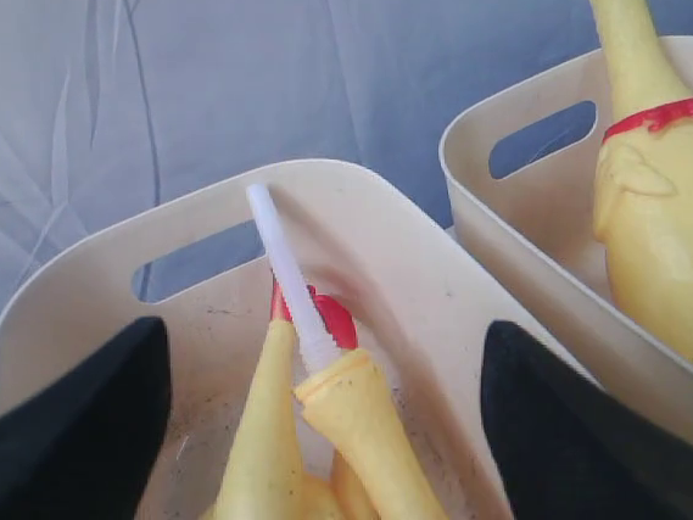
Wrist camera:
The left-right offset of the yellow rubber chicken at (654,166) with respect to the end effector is 154 mm to the right.
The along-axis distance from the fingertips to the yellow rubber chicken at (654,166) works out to 171 mm.
